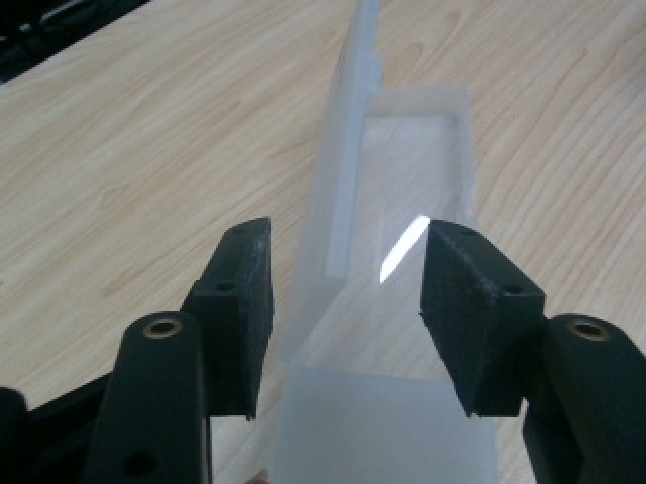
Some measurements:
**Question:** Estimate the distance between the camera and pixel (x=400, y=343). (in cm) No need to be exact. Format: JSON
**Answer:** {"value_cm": 18}

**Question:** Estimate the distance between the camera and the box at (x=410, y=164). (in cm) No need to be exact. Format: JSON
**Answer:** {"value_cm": 24}

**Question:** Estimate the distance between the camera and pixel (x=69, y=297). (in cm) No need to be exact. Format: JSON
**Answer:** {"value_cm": 22}

